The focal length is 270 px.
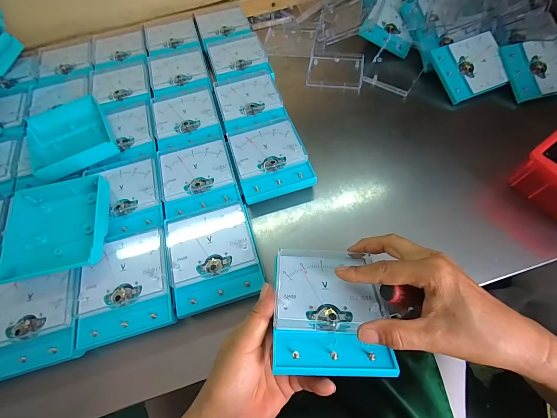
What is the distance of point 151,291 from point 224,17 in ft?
1.74

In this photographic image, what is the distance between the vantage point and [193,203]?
1.140 feet

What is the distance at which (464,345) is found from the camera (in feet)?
0.62

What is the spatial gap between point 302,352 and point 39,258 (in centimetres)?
31.6

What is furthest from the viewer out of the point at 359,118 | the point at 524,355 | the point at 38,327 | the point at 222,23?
the point at 222,23

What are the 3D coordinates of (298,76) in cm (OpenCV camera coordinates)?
(3.7, -24.5, 49.4)

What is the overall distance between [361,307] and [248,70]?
416mm

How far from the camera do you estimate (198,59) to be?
47.8cm

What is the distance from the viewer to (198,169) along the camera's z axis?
36.9 centimetres

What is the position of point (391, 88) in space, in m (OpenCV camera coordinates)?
(0.194, -0.208, 0.460)

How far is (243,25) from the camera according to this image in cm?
52.2

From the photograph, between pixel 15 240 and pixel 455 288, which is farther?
pixel 15 240

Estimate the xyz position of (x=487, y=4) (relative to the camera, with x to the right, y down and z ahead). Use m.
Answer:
(0.348, -0.340, 0.445)

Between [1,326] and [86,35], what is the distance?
53.2 centimetres

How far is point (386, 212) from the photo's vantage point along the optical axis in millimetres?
355

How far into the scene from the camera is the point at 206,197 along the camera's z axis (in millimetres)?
351

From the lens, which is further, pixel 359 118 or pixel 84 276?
pixel 359 118

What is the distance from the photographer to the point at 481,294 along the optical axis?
202 millimetres

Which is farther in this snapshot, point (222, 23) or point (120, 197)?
point (222, 23)

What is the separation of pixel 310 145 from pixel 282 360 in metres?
0.30

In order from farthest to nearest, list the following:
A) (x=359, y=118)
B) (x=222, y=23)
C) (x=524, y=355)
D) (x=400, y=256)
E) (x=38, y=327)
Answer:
1. (x=222, y=23)
2. (x=359, y=118)
3. (x=38, y=327)
4. (x=400, y=256)
5. (x=524, y=355)

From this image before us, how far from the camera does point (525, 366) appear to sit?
18.4 cm

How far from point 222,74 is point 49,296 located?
0.40 m
